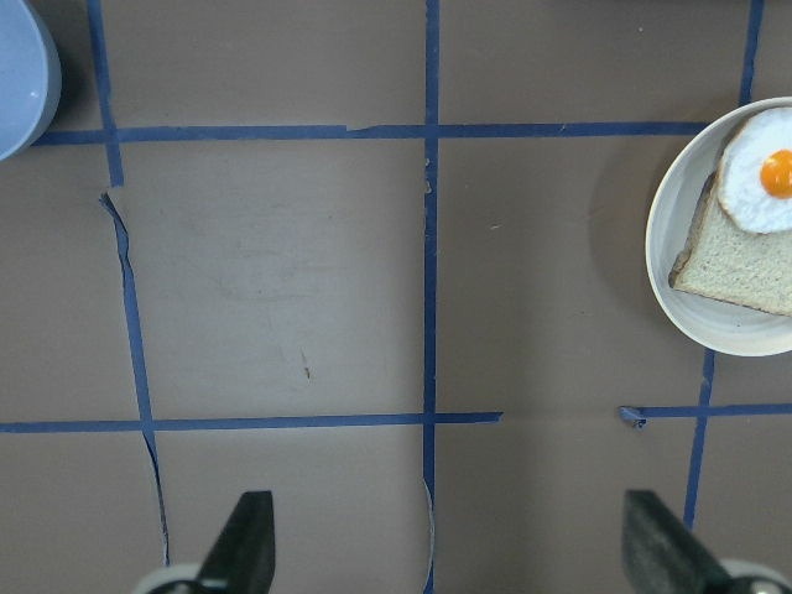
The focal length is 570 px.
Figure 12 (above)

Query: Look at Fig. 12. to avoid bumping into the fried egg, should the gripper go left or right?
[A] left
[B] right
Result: A
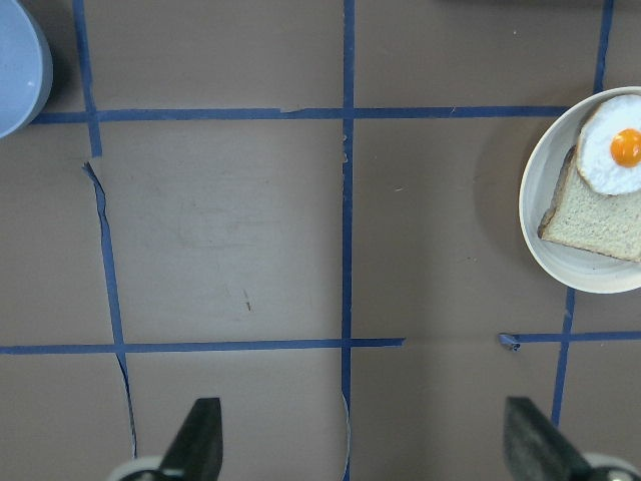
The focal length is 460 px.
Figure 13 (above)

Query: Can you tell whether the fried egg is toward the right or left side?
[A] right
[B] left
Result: A
